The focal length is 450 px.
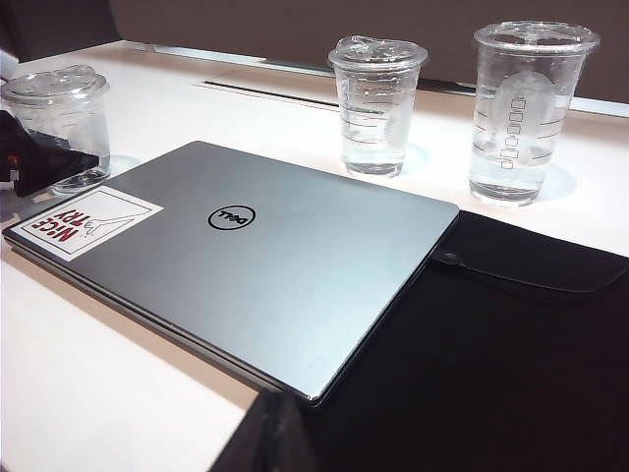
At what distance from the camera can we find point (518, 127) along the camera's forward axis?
37.4 cm

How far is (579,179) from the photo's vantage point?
0.461m

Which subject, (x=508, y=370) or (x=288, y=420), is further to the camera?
(x=508, y=370)

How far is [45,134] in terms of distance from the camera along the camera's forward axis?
1.397 feet

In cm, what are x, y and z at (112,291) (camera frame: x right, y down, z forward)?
(-14.1, 3.9, 30.6)

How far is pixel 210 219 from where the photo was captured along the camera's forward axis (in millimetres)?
375

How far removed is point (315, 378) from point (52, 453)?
0.140 metres

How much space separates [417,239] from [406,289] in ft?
0.167

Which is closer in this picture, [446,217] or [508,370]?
[508,370]

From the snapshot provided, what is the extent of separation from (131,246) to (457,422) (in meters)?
0.261

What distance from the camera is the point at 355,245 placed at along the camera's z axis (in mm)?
337

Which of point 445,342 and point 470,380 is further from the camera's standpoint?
point 445,342

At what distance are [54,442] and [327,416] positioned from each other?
0.144m

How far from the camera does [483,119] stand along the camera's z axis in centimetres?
39.1

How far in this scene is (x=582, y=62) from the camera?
1.147 ft

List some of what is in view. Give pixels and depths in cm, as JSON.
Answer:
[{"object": "coffee cup", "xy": [62, 122], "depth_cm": 42.6}, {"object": "mid-height cup", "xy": [375, 103], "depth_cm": 42.3}, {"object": "tall cup", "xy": [526, 109], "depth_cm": 36.4}]

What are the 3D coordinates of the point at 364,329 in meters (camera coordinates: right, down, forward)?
(0.026, 0.057, 0.267)

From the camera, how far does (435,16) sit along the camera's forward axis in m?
0.659
